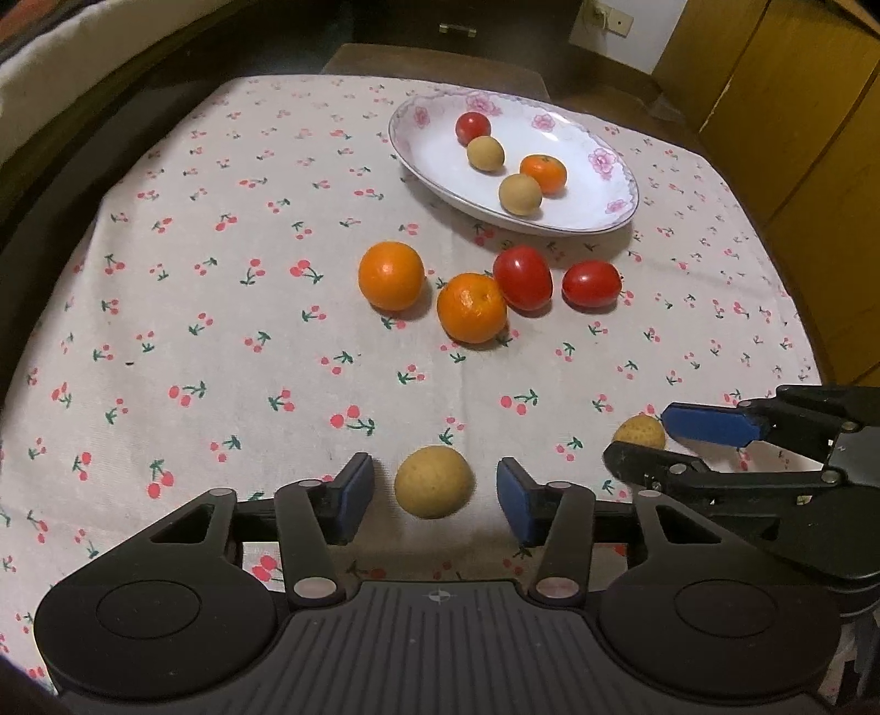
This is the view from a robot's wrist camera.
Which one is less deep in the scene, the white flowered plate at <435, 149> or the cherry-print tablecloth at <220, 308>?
the cherry-print tablecloth
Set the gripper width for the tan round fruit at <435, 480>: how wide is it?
3.2 cm
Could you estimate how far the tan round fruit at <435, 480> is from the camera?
15.0 cm
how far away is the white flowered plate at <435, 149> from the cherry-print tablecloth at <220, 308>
19.2 cm
